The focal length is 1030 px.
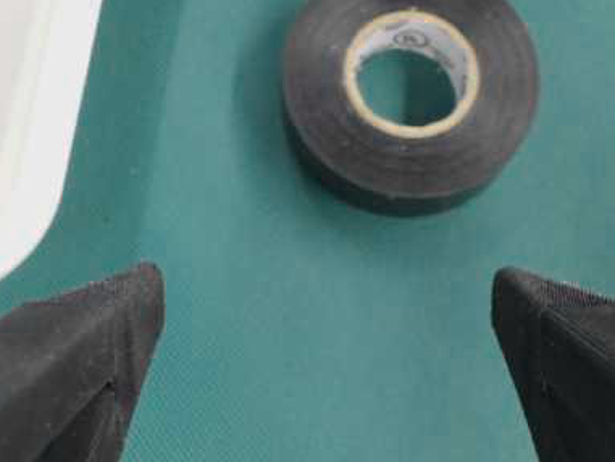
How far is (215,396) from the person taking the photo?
267 millimetres

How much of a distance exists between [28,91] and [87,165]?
3.3 centimetres

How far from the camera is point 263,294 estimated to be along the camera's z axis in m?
0.28

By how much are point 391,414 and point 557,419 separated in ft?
0.42

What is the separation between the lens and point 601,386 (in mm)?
121

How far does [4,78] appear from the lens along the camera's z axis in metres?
0.29

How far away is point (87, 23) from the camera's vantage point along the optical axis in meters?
0.25

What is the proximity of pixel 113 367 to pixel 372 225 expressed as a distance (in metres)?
0.15

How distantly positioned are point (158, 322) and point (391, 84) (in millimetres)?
148

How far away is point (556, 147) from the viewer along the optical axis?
11.52 inches

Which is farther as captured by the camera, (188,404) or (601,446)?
(188,404)

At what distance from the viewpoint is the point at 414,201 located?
0.888ft

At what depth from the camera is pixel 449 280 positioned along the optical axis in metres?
0.28

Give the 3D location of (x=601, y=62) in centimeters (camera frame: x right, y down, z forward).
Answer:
(8.6, -4.9, 30.1)

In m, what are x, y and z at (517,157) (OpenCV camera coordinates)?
(0.059, -0.021, 0.291)

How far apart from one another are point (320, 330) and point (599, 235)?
0.08 metres

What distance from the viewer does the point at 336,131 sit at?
0.27 meters

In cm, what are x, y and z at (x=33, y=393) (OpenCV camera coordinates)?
(-3.1, 1.8, 11.6)

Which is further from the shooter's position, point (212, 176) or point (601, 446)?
point (212, 176)

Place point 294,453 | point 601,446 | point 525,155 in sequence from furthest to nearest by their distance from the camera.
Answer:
point 525,155 > point 294,453 > point 601,446

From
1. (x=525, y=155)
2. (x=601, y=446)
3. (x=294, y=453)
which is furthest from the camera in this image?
(x=525, y=155)

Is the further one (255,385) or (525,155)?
(525,155)

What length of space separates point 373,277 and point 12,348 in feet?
0.55
